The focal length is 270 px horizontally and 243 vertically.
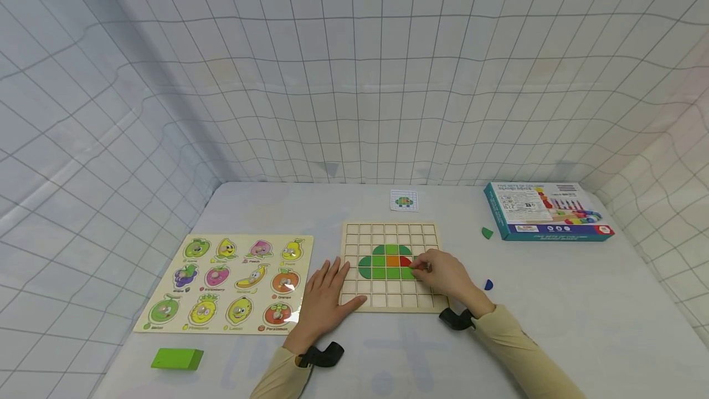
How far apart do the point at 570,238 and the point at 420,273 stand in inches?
13.96

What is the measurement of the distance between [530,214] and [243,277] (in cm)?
64.1

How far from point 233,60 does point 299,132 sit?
181 millimetres

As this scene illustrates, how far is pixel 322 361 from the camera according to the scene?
0.421 m

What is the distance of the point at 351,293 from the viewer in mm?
517

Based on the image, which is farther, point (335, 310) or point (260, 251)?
point (260, 251)

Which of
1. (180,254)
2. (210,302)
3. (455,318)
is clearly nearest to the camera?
(455,318)

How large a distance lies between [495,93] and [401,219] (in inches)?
13.68

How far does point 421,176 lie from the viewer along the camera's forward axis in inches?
27.21

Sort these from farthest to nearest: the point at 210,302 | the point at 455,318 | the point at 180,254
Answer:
the point at 180,254, the point at 210,302, the point at 455,318

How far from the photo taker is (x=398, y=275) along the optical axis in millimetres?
541

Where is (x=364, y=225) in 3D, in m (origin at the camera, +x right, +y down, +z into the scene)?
(-0.004, 0.066, 0.627)

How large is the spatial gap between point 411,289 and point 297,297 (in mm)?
222

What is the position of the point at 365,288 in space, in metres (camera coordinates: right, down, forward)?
(-0.001, 0.194, 0.524)

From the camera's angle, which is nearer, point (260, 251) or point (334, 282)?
point (334, 282)

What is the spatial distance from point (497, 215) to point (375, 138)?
1.144 ft

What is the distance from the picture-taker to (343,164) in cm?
66.6

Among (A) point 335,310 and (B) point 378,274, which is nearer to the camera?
(A) point 335,310

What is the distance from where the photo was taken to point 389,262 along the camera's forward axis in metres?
0.558

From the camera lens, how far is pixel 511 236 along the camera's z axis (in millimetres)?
579

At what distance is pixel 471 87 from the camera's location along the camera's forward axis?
1.599ft

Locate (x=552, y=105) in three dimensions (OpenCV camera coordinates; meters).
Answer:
(0.369, -0.206, 0.523)

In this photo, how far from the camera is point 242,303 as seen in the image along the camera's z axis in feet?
1.644
